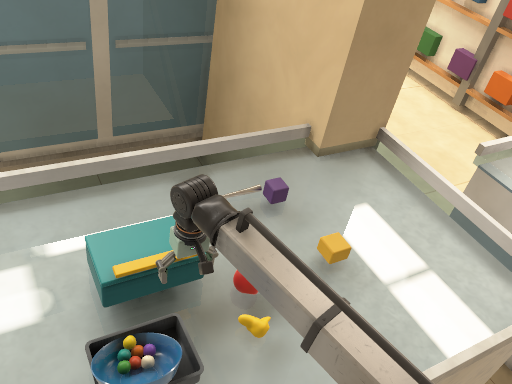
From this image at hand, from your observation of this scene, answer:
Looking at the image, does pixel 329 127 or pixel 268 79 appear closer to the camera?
pixel 329 127

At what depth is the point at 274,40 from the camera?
1930 millimetres

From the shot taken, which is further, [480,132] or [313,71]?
[480,132]

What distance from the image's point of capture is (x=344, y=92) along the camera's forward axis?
1.67m

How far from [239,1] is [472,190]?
4.378 feet

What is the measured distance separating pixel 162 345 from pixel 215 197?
380 mm

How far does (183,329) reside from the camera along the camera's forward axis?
1043 mm

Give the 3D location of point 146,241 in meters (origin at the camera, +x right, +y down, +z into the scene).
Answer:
(-0.271, 0.122, 1.163)

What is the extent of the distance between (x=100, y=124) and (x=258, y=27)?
1.06 m

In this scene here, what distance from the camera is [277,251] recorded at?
31.91 inches

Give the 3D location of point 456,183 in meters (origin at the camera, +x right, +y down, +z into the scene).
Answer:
(1.344, -0.057, 3.152)

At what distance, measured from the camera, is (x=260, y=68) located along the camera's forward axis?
207.1 cm

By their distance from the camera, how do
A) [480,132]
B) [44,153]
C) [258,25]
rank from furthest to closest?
[480,132] → [44,153] → [258,25]

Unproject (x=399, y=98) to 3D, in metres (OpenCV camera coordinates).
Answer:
(1.222, -0.796, 4.005)

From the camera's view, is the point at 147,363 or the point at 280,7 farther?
the point at 280,7

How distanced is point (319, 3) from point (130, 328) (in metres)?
1.24

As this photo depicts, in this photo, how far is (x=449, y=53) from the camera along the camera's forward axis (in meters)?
4.02

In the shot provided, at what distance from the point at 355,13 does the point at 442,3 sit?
2.97m

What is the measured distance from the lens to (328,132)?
1.77m

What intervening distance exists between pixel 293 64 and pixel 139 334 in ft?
4.00

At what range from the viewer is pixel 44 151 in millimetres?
2490

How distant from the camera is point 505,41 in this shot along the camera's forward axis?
3.57 metres

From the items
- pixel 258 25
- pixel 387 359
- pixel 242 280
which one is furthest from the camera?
pixel 258 25
